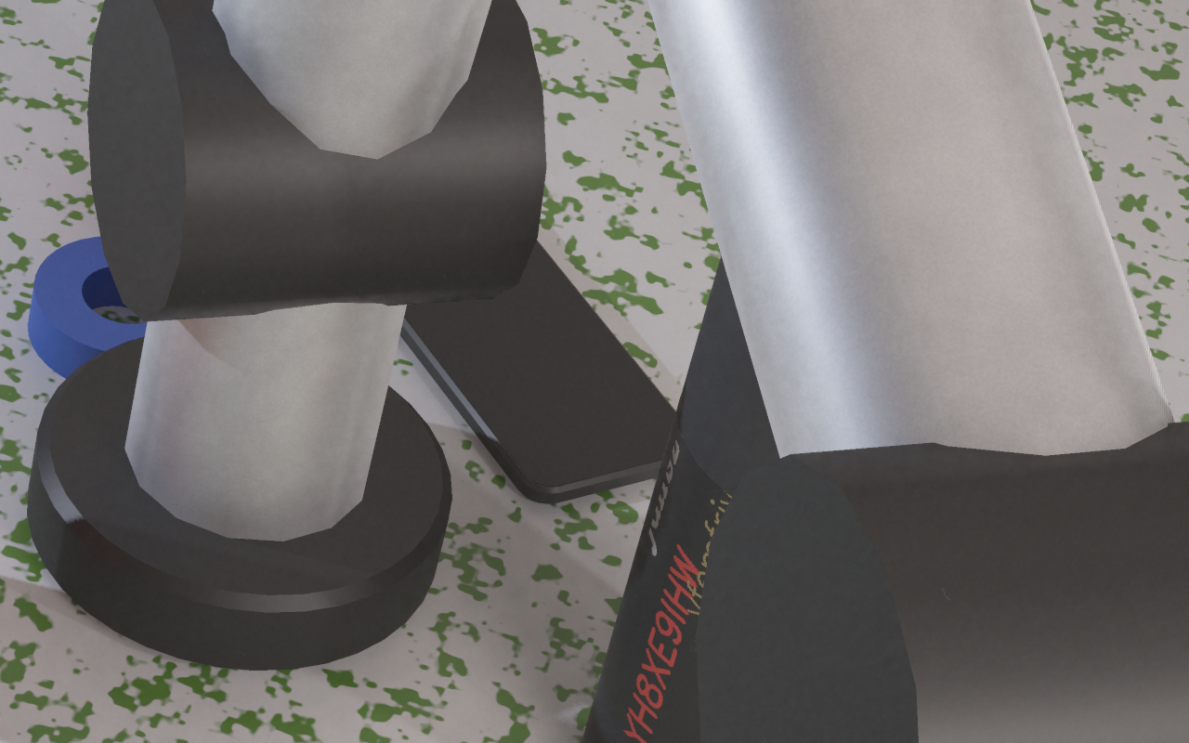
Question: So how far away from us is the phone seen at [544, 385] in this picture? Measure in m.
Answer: roughly 1.56 meters

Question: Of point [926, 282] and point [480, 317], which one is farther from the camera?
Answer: point [480, 317]

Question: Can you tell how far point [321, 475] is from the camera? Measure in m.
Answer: roughly 1.42 meters

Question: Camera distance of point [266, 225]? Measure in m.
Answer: roughly 1.32 meters

